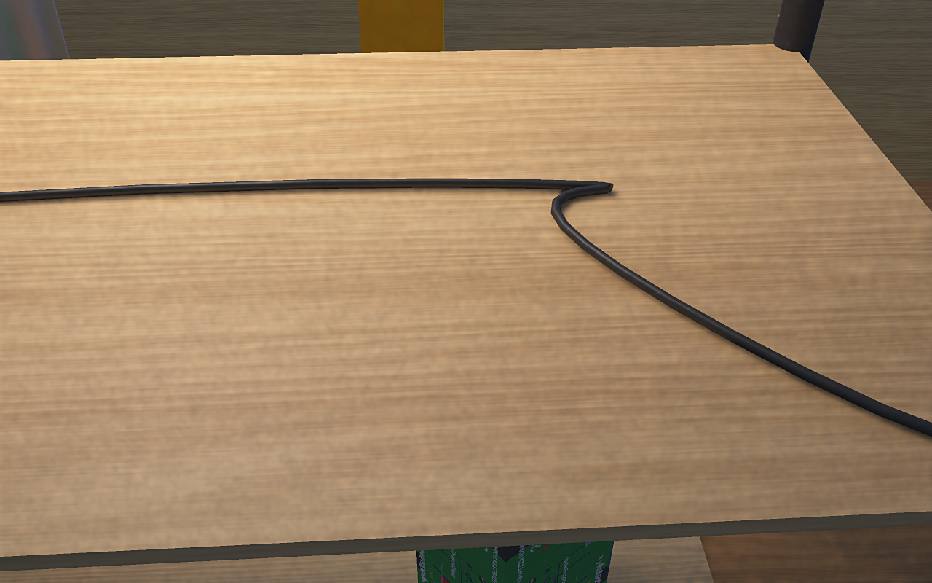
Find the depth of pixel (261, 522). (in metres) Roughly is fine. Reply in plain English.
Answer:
I'd estimate 0.19 m.
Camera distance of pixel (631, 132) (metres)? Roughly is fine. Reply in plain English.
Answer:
0.33 m or so.
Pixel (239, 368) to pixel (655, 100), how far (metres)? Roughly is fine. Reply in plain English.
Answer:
About 0.20 m.
